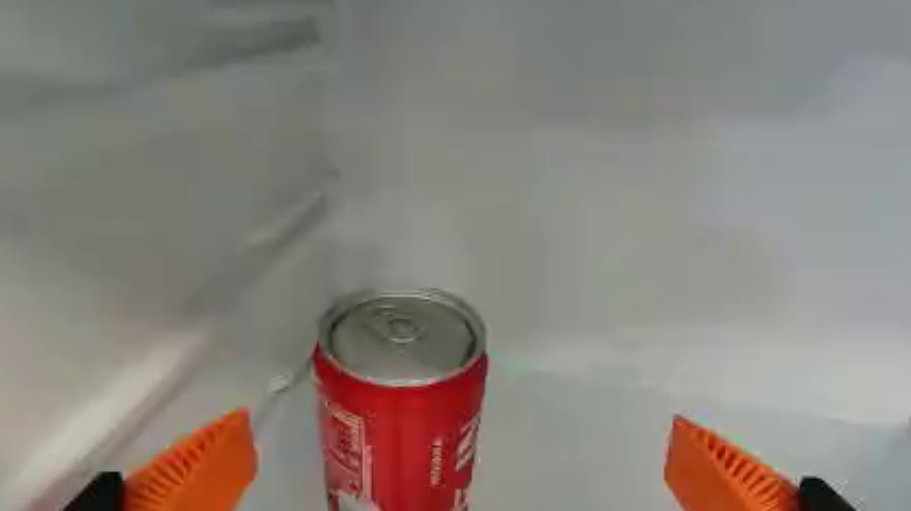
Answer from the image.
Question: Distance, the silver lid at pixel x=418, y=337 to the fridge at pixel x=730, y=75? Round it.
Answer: 8 inches.

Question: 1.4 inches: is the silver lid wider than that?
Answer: Yes.

